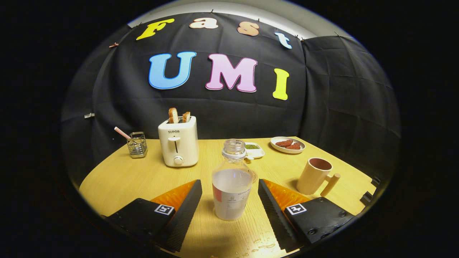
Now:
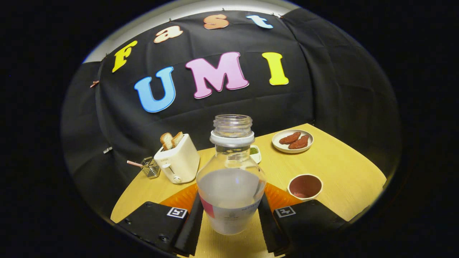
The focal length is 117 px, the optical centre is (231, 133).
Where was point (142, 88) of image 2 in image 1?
[157, 62]
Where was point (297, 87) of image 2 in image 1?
[292, 105]
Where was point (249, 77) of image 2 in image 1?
[257, 85]
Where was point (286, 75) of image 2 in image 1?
[287, 92]
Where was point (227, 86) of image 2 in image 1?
[238, 86]
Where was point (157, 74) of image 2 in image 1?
[178, 54]
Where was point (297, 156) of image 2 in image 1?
[292, 156]
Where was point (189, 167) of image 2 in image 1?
[195, 150]
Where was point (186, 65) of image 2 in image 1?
[209, 56]
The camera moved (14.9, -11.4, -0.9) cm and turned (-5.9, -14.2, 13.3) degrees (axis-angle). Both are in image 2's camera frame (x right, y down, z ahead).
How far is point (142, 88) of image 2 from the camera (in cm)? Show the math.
Same point in image 1: (157, 62)
Lens distortion: too large to triangulate
Depth by eye ≈ 56.4 cm
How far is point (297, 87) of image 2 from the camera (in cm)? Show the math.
Same point in image 1: (292, 105)
Lens distortion: too large to triangulate
Depth by eye ≈ 74.7 cm
